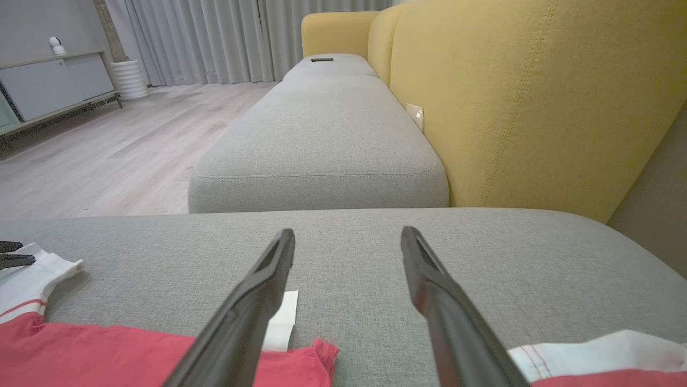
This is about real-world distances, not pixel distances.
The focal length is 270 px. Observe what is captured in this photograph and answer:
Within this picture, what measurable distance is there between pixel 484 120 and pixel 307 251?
15.25 inches

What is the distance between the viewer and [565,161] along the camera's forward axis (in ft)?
1.401

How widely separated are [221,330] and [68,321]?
25.0 cm

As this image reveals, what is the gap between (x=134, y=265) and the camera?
0.265 metres

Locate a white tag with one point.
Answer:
(282,322)

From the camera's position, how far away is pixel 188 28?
118.67 inches

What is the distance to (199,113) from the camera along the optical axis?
7.200ft

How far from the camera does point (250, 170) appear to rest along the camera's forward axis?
52.7 centimetres

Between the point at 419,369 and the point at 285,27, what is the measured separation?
3.725 m

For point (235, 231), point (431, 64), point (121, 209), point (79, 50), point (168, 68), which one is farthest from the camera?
point (168, 68)

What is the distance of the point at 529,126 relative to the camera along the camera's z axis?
402mm

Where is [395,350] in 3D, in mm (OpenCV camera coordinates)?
(37, 97, 187)

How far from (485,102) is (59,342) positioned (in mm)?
595

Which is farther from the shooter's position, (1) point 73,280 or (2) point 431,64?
(2) point 431,64

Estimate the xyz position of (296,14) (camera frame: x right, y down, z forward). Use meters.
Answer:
(-0.546, -2.283, 2.957)

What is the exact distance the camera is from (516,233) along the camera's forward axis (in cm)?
31.1

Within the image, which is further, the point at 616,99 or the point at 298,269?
the point at 616,99

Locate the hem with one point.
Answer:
[107,355]

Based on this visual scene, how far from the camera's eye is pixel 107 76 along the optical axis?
2.266 metres
